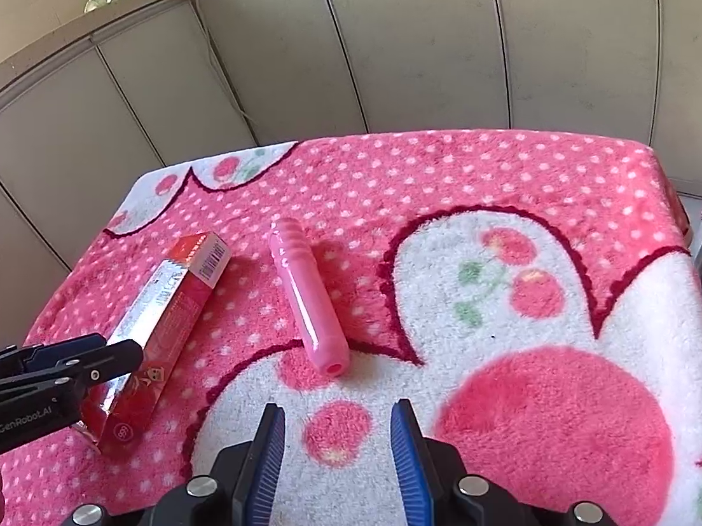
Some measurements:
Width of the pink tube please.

0.021 metres.

